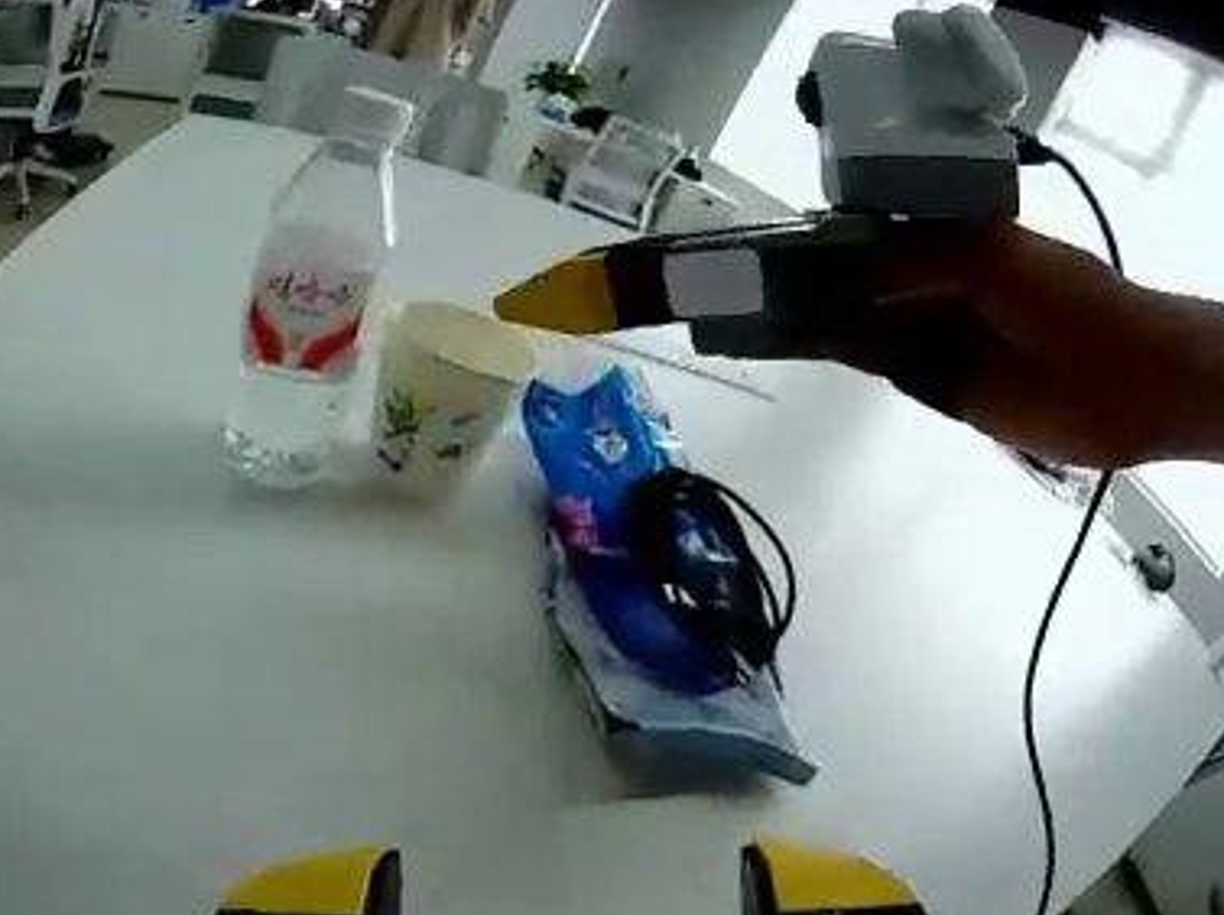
How wide does the hand have to open to take the paper cup?
(A) 3 cm
(B) 2 cm
(C) 4 cm
(D) 6 cm

D

What's the distance from my viewpoint to the paper cup?
(A) 132 cm
(B) 29 cm
(C) 61 cm

B

